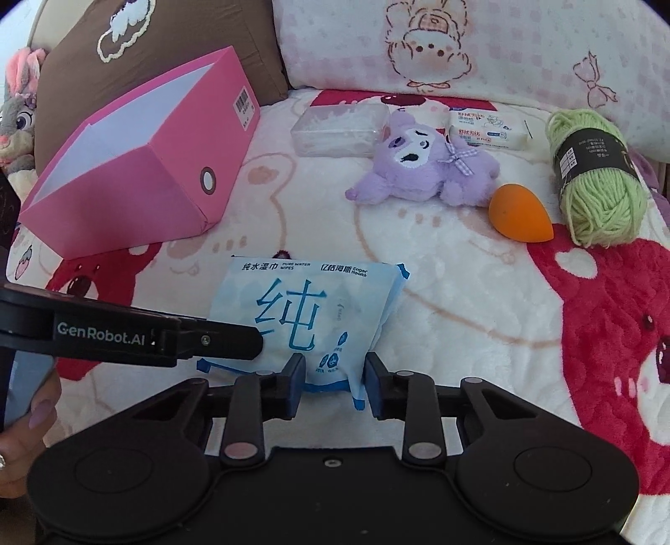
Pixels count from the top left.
The open pink box at (138, 176) sits 0.201 m from the camera.
Pixel (234, 181) sits 0.296 m from the camera.
Pixel (498, 212) sits 0.196 m from the camera.
Pixel (498, 133) sits 0.239 m from the camera.
Pixel (86, 281) sits 0.285 m from the camera.
Pixel (475, 50) sits 0.249 m from the camera.
The actual distance between pixel (194, 61) and pixel (86, 281) is close to 0.295 m.
Pixel (475, 50) lies at a distance from the open pink box at (138, 176) of about 0.369 m.
